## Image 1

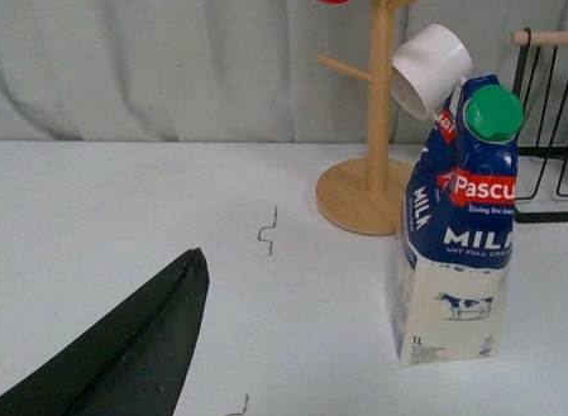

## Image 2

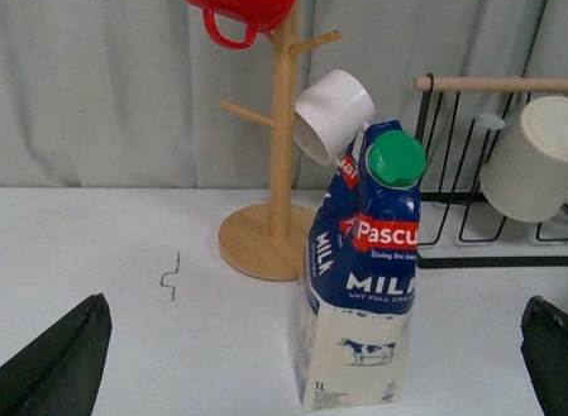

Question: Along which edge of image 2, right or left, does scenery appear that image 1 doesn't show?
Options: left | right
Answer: right

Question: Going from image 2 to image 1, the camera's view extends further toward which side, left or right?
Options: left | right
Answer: left

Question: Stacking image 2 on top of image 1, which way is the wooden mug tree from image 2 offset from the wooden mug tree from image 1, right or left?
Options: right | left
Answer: left

